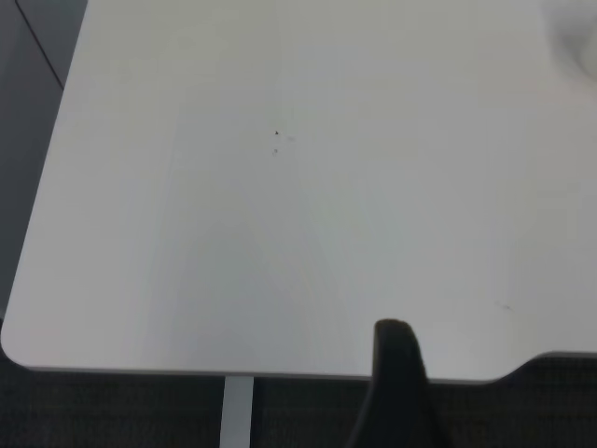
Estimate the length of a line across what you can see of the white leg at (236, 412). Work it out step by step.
Real size ~ 6.2 cm
Edge pixels: (222, 411), (251, 413)
Size in pixels = sqrt((251 - 222)**2 + (413 - 411)**2) = 29 px
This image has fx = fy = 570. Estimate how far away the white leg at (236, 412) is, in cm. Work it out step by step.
Distance from the camera = focal length * real size / size in pixels = 570 * 6.2 / 29 = 121.9 cm
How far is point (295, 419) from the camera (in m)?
1.235
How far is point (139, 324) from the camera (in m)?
0.465
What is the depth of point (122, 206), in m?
0.517
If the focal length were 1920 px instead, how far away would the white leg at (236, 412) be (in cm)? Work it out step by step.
Distance from the camera = focal length * real size / size in pixels = 1920 * 6.2 / 29 = 410.5 cm
